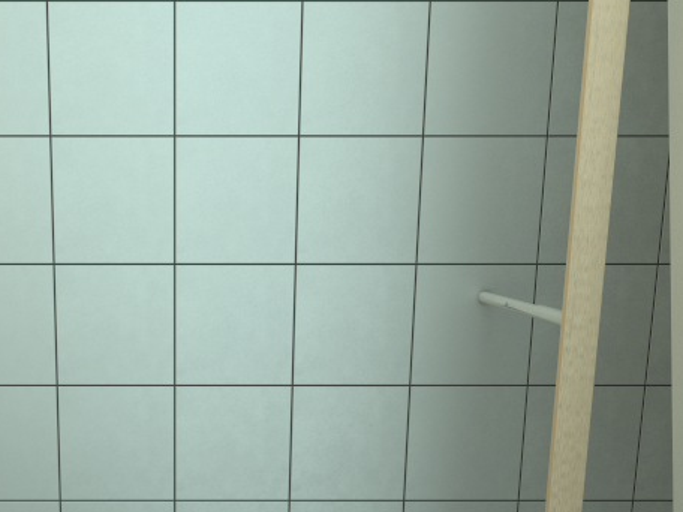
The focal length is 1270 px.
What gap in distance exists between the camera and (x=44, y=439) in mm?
3452

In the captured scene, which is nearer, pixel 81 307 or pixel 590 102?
pixel 590 102

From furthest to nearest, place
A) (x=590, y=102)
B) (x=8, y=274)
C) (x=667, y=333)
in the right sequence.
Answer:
(x=667, y=333) > (x=8, y=274) > (x=590, y=102)

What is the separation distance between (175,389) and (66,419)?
1.03 feet

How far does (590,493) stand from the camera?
12.0 ft

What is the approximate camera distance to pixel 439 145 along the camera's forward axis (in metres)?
3.56

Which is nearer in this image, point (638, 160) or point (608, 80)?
point (608, 80)

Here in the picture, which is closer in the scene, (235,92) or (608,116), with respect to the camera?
(608,116)

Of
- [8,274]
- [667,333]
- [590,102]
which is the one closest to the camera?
[590,102]

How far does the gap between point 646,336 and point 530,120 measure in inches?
25.8

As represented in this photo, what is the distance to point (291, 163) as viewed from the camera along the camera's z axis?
3513mm

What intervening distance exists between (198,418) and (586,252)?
124 centimetres

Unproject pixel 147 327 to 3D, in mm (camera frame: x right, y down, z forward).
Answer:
(-520, 184, 3478)

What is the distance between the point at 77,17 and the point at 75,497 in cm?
125

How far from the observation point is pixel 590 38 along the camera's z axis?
2721 millimetres

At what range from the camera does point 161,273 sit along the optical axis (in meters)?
3.48

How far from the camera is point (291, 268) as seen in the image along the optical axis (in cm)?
352

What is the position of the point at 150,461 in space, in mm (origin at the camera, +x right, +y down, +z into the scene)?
(-522, 554, 3490)

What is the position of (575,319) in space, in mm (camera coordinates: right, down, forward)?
(476, 138, 2740)

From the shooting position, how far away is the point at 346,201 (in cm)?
353

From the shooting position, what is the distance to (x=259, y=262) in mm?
3511

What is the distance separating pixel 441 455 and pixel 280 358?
527 millimetres

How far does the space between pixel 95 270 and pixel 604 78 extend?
1409 mm
